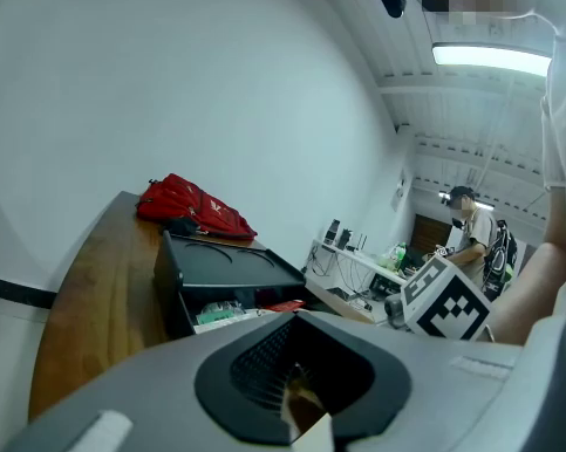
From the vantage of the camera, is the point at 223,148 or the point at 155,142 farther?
the point at 223,148

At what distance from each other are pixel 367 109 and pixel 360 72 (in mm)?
403

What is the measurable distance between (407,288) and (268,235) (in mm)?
1150

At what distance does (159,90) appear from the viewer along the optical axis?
59.9 centimetres

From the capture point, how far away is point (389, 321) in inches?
6.81

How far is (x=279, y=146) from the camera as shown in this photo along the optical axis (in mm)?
1105

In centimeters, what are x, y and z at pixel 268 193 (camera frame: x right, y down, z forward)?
(-9.5, -21.7, 117.5)

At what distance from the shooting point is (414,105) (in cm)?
176.8

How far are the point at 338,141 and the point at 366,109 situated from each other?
25.75 inches

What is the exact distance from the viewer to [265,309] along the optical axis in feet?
0.89

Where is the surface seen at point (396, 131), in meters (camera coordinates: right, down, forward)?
(1.756, -1.481, 2.283)

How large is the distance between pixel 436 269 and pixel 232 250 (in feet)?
1.09

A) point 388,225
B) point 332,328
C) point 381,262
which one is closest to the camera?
point 332,328

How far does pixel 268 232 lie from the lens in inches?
50.41

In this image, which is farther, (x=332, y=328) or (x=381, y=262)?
(x=381, y=262)

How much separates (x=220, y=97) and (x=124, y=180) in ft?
2.04

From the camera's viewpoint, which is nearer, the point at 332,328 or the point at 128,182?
the point at 332,328

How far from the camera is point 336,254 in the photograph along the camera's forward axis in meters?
1.67

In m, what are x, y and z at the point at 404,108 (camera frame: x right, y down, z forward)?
(1.678, -1.651, 1.900)

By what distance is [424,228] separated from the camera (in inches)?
168.46

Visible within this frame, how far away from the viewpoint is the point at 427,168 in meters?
2.97

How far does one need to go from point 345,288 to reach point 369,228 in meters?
0.88

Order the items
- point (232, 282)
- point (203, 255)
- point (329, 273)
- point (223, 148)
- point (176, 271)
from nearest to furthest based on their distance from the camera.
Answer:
point (176, 271) < point (232, 282) < point (203, 255) < point (223, 148) < point (329, 273)
